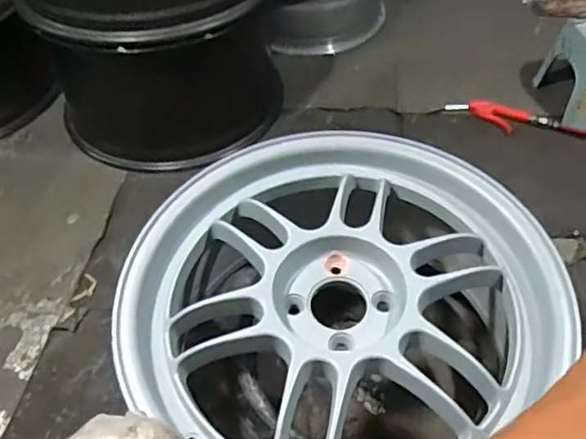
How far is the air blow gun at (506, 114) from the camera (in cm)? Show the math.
Edge pixels: (441, 110), (558, 122)
Actual size: about 27.3 cm
Size in pixels = sqrt((558 - 441)^2 + (122 - 110)^2) = 118 px
Focal length: about 540 px
Depth = focal length * actual size / size in pixels = 540 * 27.3 / 118 = 124.9 cm
